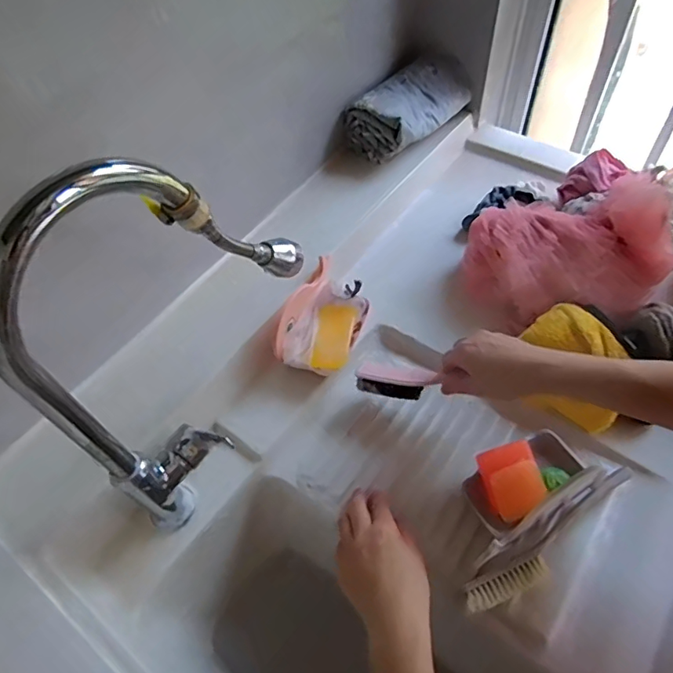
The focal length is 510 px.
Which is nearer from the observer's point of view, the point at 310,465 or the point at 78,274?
the point at 78,274

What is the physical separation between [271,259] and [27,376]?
25.1cm

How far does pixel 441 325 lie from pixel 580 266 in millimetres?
184

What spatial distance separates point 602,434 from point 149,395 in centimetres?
52.1

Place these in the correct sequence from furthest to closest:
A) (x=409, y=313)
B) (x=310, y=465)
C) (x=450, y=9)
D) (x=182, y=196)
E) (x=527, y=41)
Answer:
(x=527, y=41)
(x=450, y=9)
(x=409, y=313)
(x=310, y=465)
(x=182, y=196)

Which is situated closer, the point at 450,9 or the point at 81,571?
the point at 81,571

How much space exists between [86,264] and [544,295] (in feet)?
1.749

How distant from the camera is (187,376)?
2.028 feet

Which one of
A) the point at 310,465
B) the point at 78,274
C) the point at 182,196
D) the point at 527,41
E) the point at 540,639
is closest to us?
the point at 182,196

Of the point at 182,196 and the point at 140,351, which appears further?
the point at 140,351

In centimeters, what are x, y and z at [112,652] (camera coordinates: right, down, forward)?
(-19.8, 28.0, 44.6)

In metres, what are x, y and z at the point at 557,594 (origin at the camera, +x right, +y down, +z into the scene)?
(0.219, 0.255, 0.495)

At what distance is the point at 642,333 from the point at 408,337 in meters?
0.279

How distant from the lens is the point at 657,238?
1.956 feet

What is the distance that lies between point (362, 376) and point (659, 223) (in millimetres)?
388

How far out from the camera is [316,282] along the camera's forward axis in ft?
2.214

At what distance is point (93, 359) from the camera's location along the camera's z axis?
540 millimetres

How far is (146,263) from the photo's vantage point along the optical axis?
22.91 inches

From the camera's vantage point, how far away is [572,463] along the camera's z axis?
0.547m

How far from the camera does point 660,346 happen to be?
0.589 m

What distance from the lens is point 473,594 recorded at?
470 mm

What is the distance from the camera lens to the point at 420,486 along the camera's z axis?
55.7 centimetres

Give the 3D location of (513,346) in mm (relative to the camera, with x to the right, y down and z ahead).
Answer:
(175, 10, 497)
